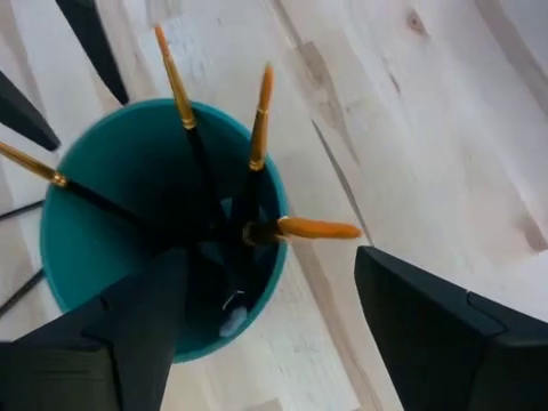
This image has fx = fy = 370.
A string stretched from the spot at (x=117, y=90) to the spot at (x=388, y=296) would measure 131 mm.
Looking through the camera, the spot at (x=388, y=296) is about 88 mm away.
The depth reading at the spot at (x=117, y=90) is 150 mm.
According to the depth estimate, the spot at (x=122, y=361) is 62 mm from the camera.
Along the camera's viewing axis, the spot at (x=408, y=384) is 83 mm out.
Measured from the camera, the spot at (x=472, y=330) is 63 mm away.
